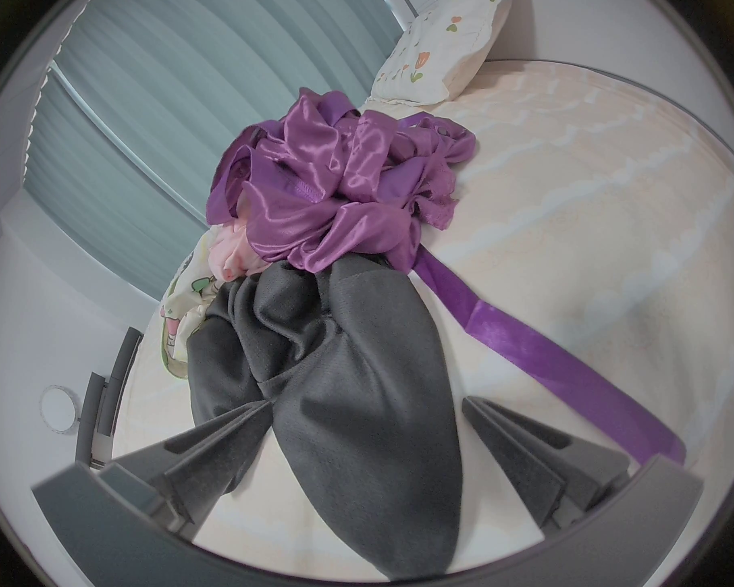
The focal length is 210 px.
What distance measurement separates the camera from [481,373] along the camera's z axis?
0.284 feet

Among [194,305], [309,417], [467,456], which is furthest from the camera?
[194,305]

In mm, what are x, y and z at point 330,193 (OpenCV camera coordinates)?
(-21, -60, 117)

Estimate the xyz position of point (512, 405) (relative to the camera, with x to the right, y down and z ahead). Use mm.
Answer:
(63, 48, 72)

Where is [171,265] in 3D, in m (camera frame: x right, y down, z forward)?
(-1.934, -0.290, 1.576)

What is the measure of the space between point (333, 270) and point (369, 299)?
3.3 cm

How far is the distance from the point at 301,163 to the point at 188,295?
0.568ft

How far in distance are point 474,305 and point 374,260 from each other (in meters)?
0.07

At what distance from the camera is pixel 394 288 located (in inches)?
4.43

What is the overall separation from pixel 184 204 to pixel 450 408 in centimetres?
194.3

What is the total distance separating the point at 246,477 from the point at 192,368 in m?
0.10

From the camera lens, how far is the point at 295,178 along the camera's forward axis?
4.78 inches

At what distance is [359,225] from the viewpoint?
12.0 centimetres

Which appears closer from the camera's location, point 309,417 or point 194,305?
point 309,417

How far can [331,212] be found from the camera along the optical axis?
0.387 ft

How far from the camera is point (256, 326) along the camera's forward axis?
0.13 meters

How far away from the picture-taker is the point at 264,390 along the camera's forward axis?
11.9 cm

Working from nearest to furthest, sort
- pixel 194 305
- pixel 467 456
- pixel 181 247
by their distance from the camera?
pixel 467 456 → pixel 194 305 → pixel 181 247

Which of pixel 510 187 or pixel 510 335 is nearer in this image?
pixel 510 335

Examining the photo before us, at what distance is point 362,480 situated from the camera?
0.227ft

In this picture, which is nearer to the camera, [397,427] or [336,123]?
[397,427]

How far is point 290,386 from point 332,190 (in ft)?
0.40

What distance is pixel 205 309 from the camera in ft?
0.57
